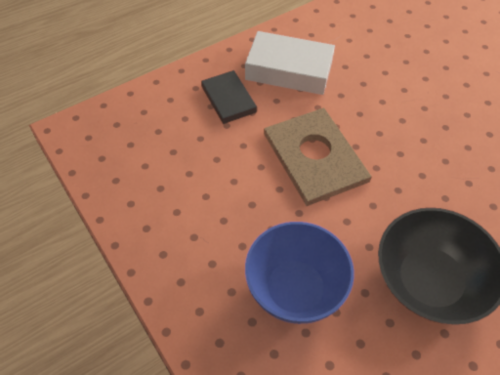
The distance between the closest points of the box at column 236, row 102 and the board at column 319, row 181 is 1.1in.
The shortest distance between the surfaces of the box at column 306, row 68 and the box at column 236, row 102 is 0.3in.
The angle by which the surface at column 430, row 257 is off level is 0 deg.
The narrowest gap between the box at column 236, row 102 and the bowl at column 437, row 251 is 7.6in.
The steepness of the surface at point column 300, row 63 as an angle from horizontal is 0 deg.
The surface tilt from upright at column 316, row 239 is 22 deg.
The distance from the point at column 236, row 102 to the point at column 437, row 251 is 9.9in.
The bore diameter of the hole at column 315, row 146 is 1.3in.
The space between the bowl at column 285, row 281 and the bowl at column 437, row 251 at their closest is 1.0in.
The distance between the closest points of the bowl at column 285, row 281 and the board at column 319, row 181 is 1.9in.
